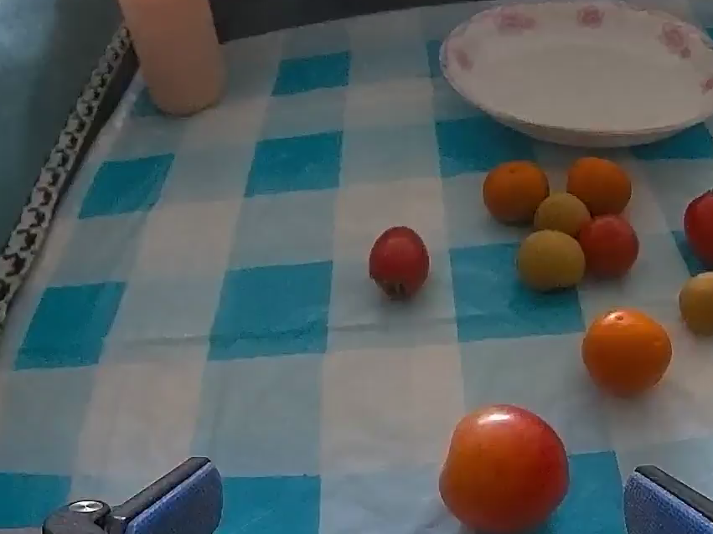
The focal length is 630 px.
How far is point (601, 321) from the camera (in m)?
0.233
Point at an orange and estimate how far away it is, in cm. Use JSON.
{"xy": [627, 347], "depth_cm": 22.8}
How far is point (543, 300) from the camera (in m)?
0.277
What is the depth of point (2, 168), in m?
0.278
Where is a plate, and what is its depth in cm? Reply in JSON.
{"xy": [570, 72], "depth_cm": 38.3}
